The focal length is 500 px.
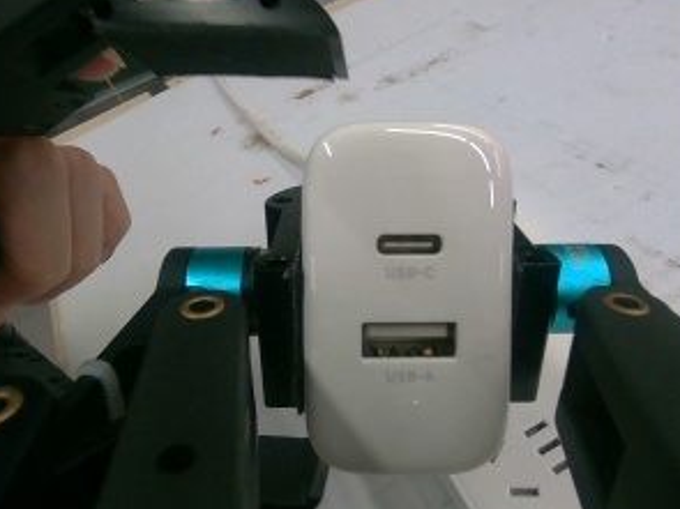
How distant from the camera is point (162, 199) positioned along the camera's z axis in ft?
1.178

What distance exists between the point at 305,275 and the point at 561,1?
442 millimetres

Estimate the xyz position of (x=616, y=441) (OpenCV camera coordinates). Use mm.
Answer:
(36, 25, 65)

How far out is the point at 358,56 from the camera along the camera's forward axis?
0.443 metres

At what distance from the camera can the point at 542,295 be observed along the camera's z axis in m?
0.086

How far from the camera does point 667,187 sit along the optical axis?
0.245m

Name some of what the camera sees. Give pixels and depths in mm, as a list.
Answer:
- white USB charger (404, 293): 83 mm

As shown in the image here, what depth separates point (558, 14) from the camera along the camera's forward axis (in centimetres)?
40.1

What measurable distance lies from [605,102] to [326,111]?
0.633 ft

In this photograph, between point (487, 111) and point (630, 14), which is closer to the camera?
point (487, 111)

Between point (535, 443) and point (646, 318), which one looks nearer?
point (646, 318)

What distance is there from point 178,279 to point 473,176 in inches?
2.10

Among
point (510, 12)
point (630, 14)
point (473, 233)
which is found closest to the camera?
point (473, 233)

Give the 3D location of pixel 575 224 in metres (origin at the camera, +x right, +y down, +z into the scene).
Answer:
(0.115, -0.015, 0.243)

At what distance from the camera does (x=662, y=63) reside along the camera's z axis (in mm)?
318

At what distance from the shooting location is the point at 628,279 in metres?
0.087

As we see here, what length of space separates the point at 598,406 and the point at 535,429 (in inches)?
3.56

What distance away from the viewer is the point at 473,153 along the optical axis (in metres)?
0.080
